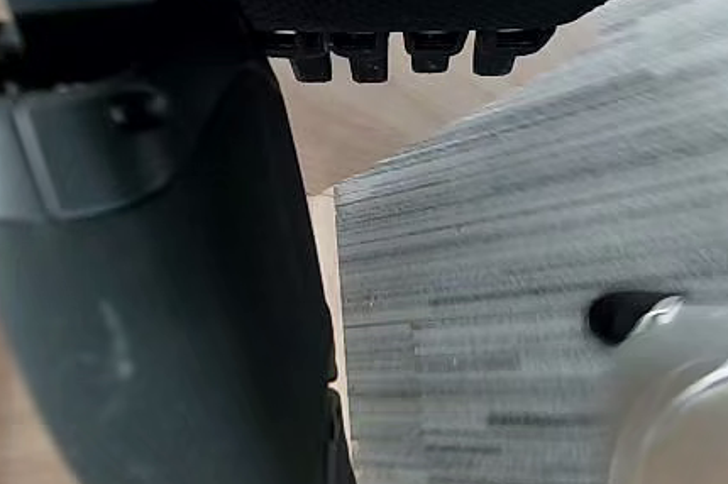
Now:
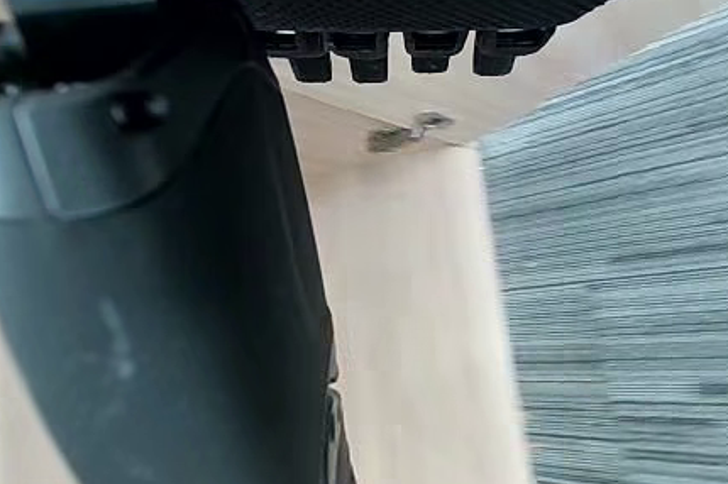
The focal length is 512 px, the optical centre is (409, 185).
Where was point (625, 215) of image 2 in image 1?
[442, 263]
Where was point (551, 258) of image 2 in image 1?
[383, 299]
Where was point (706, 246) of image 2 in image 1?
[500, 293]
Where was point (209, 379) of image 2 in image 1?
on the gripper
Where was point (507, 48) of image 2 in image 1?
on the gripper
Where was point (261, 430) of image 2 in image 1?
on the gripper
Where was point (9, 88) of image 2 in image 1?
on the gripper
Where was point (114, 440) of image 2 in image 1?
on the gripper
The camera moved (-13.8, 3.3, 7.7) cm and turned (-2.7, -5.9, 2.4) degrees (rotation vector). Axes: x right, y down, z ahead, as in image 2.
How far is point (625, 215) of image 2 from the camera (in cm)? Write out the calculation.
Same point in image 1: (442, 263)
Lens distortion: small
Without the rotation = (442, 263) rotated by (2.7, 5.9, -2.4) degrees = (498, 237)
Shift in x = 498 - 625 = -127 px
Pixels from centre = 498 - 409 = 89 px
Depth = (focal length · move right - pixels from centre · move ahead) / shift = (512 · (-13.8) - 89 · 7.7) / (-127) = (-7065.6 - 685.3) / (-127) = -7750.9 / (-127) = 61.0 cm
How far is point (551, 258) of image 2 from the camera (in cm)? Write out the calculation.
Same point in image 1: (383, 299)
Lens distortion: small
Without the rotation = (383, 299) rotated by (2.7, 5.9, -2.4) degrees = (440, 274)
Shift in x = 440 - 551 = -111 px
Pixels from centre = 440 - 409 = 31 px
Depth = (focal length · move right - pixels from centre · move ahead) / shift = (512 · (-13.8) - 31 · 7.7) / (-111) = (-7065.6 - 238.7) / (-111) = -7304.3 / (-111) = 65.8 cm
